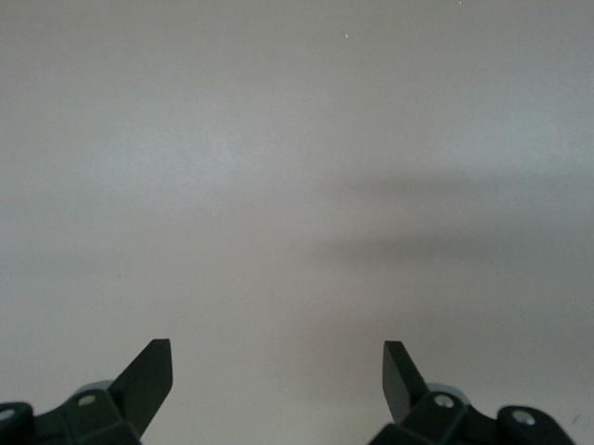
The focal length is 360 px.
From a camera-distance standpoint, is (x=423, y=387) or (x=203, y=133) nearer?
(x=423, y=387)

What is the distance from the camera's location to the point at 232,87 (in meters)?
0.50

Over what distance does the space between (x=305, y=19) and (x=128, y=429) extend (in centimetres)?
51.6

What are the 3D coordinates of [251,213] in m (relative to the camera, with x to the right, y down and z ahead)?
(-0.071, -0.020, 0.525)

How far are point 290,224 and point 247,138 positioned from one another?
137mm

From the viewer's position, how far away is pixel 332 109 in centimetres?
49.4

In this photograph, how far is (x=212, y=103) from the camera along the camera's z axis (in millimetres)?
502

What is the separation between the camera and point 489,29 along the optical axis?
1.535 ft

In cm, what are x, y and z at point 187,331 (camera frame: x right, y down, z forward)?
(-17.6, 16.3, 56.2)

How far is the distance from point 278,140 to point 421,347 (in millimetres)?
380

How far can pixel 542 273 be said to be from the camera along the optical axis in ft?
1.70

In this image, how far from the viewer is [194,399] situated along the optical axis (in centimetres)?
58.0

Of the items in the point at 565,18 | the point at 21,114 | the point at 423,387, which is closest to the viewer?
the point at 423,387

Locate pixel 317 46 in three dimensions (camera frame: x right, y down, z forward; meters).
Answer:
(0.025, -0.243, 0.482)

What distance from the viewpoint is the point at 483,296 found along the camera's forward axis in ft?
1.73

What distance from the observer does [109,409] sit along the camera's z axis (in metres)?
0.09

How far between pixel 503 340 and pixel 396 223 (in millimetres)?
244

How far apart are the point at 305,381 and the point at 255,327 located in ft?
0.39

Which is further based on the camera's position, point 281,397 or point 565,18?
point 281,397

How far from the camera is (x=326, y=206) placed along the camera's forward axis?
0.52m

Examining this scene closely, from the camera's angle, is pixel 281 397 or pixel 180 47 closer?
pixel 180 47

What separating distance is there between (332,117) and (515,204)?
0.28m

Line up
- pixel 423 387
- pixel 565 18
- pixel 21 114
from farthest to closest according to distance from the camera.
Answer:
pixel 21 114, pixel 565 18, pixel 423 387
